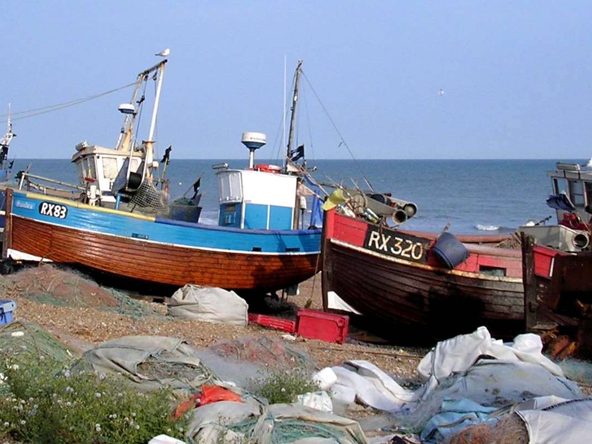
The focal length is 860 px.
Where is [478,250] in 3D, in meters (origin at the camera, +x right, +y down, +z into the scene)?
(2.54, 0.39, 12.17)

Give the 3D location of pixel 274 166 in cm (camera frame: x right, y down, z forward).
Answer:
(-41, -102, 1597)

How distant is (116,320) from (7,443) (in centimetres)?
577

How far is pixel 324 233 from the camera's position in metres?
12.8

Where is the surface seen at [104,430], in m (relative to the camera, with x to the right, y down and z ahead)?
(-1.08, 1.17, 4.79)

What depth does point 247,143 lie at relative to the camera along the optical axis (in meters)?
15.9

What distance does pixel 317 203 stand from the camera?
1687 cm

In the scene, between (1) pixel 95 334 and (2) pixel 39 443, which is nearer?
(2) pixel 39 443

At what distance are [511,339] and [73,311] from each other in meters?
6.06

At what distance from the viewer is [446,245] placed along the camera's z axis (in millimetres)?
11913

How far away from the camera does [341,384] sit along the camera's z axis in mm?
7398

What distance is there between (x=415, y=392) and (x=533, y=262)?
4.13 metres

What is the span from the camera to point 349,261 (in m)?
12.7

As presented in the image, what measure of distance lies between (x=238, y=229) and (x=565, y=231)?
5.36 m

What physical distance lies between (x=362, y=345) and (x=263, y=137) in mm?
5637

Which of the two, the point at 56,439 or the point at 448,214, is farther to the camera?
the point at 448,214

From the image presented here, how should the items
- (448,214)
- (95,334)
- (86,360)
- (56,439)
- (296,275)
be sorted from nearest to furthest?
(56,439) < (86,360) < (95,334) < (296,275) < (448,214)

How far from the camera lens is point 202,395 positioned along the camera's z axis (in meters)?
5.55

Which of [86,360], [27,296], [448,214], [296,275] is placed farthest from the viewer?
[448,214]

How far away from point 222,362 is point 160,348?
1236 mm

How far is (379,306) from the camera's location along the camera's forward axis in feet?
41.9

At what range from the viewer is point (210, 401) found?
543cm

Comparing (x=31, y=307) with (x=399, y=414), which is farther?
(x=31, y=307)
